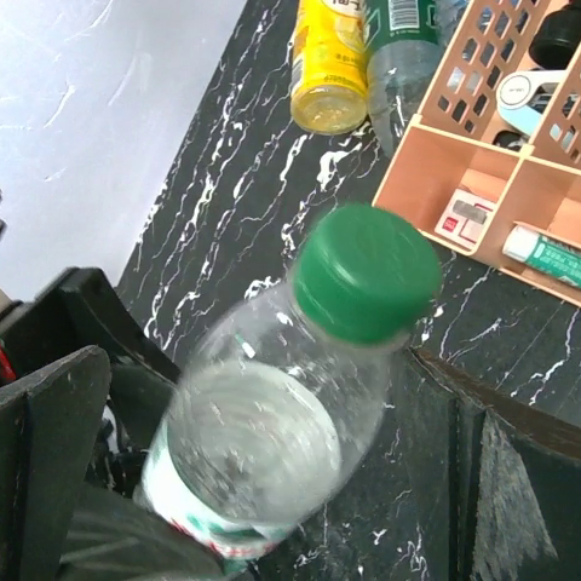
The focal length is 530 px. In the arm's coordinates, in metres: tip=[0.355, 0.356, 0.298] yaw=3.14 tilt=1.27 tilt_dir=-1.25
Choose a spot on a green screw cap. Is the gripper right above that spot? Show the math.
Green screw cap: pixel (368, 265)
Spot straight below the gripper: (248, 356)
Error right in the picture ≈ 0.052 m
Error up in the picture ≈ 0.011 m
Picture right, in the arm's axes = (cos(yaw), sin(yaw)) = (cos(3.14), sin(3.14)) = (-1.000, 0.002)
Picture up, in the arm's axes = (-sin(yaw), cos(yaw)) = (-0.002, -1.000)
Move = error right × picture right + error up × picture up = 0.052 × (-1.000, 0.002) + 0.011 × (-0.002, -1.000) = (-0.052, -0.011) m
Target = tip + move = (0.355, 0.356) + (-0.052, -0.011) = (0.303, 0.345) m
Length of the move = √((-0.052)² + (-0.011)²) = 0.053 m
Lined up (within 0.02 m)? 0.053 ≥ 0.02, so no
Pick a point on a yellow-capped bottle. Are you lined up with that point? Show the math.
Yellow-capped bottle: pixel (328, 53)
Spot straight below the gripper: (248, 356)
Error right in the picture ≈ -0.120 m, after correcting for the viewing angle (in raw pixels, the point is right of the landing spot)
Error up in the picture ≈ 0.290 m
Picture right, in the arm's axes = (cos(yaw), sin(yaw)) = (cos(3.14), sin(3.14)) = (-1.000, 0.002)
Picture up, in the arm's axes = (-sin(yaw), cos(yaw)) = (-0.002, -1.000)
Move = error right × picture right + error up × picture up = -0.120 × (-1.000, 0.002) + 0.290 × (-0.002, -1.000) = (0.119, -0.290) m
Target = tip + move = (0.355, 0.356) + (0.119, -0.290) = (0.474, 0.066) m
Length of the move = √(0.119² + (-0.290)²) = 0.313 m
Lined up (within 0.02 m)? 0.313 ≥ 0.02, so no
